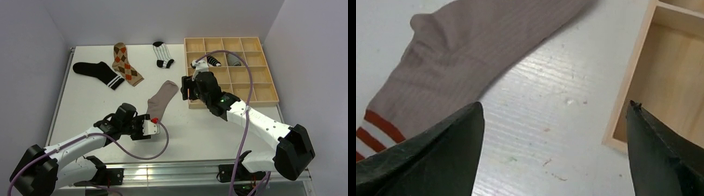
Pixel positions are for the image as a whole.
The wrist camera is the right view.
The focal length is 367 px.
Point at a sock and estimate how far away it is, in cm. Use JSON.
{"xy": [484, 33], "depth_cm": 33.9}
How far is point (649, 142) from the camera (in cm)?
10.6
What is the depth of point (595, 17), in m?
0.331
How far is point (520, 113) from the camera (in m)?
0.325
